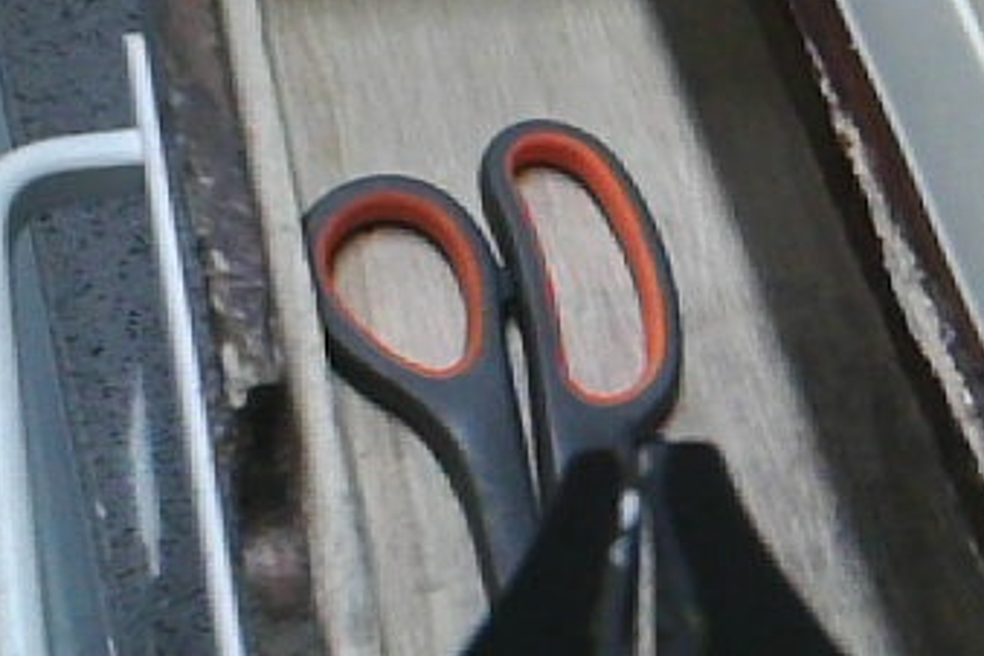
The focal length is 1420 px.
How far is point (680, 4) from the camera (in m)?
0.342
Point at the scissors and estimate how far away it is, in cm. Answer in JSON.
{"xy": [454, 404], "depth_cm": 26.5}
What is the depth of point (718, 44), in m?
0.339
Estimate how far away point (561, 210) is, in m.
0.302
